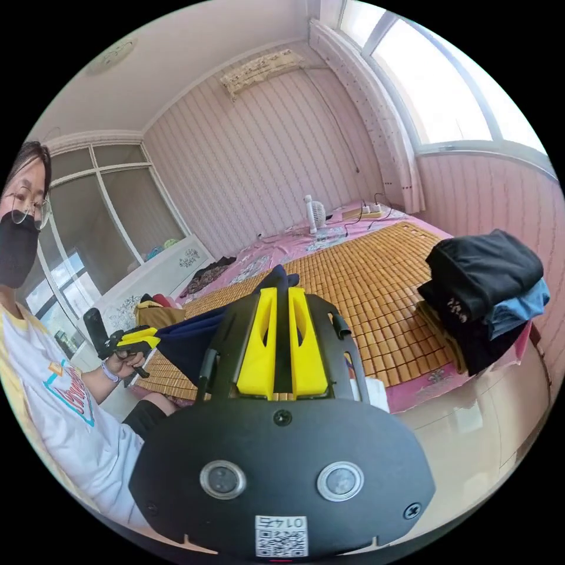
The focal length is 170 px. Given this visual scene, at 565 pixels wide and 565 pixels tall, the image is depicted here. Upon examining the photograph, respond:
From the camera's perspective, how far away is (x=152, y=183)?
5.578 feet

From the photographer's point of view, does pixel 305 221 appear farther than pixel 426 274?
Yes

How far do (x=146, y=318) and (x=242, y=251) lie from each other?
1428mm

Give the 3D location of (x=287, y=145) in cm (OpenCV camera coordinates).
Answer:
(3.2, -170.1, 154.4)

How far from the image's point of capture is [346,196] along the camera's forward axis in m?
1.827

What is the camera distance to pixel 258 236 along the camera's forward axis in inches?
87.72

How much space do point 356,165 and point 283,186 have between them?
37.72 inches

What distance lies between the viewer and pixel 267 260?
1.366 metres

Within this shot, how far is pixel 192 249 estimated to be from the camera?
211.2 cm

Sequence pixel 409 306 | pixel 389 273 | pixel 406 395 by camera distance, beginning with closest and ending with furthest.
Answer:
pixel 406 395
pixel 409 306
pixel 389 273

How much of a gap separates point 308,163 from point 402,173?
1.085m

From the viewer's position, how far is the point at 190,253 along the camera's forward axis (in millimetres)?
2064

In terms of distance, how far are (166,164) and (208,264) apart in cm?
170.3

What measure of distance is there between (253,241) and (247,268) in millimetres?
995

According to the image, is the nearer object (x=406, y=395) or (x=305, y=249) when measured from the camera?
(x=406, y=395)

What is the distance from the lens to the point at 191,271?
1.983 metres

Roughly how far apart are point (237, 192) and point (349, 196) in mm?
1459

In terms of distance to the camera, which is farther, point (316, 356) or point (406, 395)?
point (406, 395)

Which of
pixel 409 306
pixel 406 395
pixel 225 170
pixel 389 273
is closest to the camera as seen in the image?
pixel 406 395

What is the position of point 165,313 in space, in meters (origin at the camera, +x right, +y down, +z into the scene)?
(-0.799, 0.171, 0.927)

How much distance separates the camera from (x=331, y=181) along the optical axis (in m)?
1.748

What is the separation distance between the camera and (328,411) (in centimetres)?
4.5

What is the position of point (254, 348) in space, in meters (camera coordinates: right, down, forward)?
(-0.014, 0.028, 0.073)
